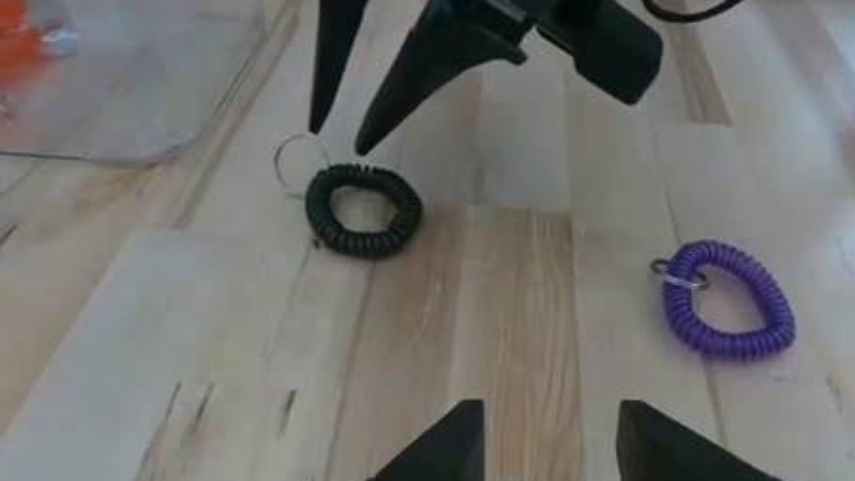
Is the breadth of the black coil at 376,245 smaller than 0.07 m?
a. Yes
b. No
a

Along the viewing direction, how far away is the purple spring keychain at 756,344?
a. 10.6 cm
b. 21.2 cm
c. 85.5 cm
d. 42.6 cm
b

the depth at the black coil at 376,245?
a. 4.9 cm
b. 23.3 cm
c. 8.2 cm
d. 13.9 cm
b

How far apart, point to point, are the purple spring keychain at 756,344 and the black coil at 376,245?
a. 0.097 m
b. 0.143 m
b

